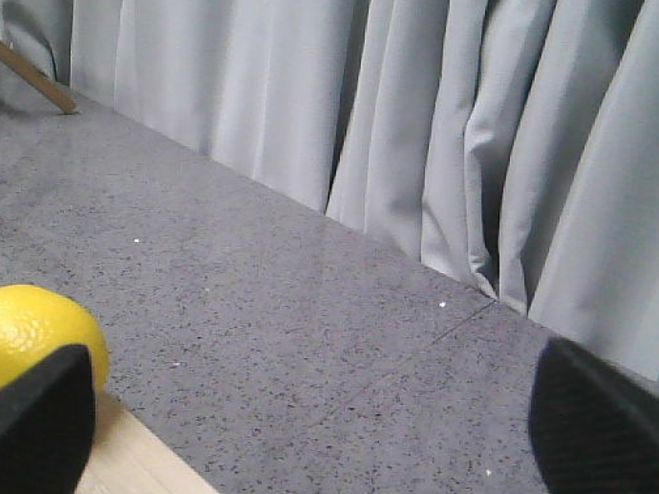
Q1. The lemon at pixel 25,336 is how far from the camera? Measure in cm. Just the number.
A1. 29.6

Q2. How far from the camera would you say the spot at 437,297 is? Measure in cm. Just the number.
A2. 55.0

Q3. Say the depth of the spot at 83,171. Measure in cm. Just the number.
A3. 66.8

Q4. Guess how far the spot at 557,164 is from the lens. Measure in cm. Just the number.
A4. 49.2

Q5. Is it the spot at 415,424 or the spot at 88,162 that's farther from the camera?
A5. spot at 88,162

